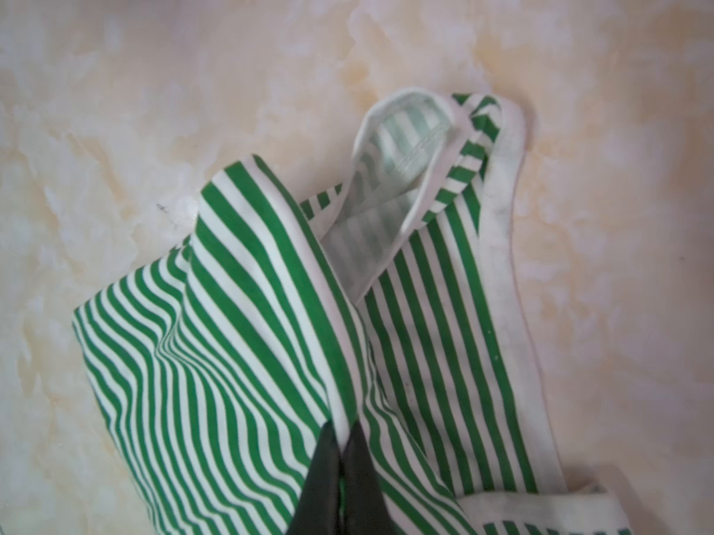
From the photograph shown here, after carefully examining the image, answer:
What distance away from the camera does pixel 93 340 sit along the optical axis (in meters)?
0.158

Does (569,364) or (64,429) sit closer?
(569,364)

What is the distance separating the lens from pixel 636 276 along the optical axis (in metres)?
0.130

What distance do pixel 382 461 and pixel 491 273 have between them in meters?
0.084

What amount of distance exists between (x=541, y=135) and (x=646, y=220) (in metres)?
0.052

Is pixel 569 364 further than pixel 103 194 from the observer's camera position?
No

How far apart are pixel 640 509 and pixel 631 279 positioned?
0.098m

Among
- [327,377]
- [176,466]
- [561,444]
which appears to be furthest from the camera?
[176,466]

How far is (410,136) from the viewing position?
129mm

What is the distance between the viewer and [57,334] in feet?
0.579

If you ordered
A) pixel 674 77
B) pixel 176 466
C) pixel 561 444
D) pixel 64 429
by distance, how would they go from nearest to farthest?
1. pixel 674 77
2. pixel 561 444
3. pixel 176 466
4. pixel 64 429

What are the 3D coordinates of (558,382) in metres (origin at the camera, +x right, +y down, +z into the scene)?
(0.089, 0.048, 0.139)

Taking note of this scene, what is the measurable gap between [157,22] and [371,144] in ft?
0.414

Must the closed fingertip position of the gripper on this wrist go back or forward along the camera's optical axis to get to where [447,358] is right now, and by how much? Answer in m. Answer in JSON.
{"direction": "forward", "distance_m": 0.046}

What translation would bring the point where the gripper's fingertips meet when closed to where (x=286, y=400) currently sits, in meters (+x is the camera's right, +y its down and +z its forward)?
(-0.021, -0.001, 0.023)

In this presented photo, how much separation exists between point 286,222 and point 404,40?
9.9 centimetres

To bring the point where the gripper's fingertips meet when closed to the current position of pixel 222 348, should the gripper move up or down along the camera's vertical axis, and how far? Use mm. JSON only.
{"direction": "up", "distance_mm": 19}

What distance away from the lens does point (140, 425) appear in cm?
16.4

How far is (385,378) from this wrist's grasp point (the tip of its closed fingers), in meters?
0.053

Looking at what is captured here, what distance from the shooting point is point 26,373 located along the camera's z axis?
0.604 feet

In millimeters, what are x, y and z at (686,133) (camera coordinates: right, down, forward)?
(126, -48, 122)

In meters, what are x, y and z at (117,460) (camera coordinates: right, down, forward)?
(-0.152, 0.115, 0.181)

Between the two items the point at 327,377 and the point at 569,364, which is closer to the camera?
the point at 327,377

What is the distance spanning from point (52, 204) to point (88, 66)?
3.03 inches

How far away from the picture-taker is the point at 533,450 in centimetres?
14.2

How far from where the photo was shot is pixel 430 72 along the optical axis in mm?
131

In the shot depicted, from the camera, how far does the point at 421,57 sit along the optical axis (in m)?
0.131
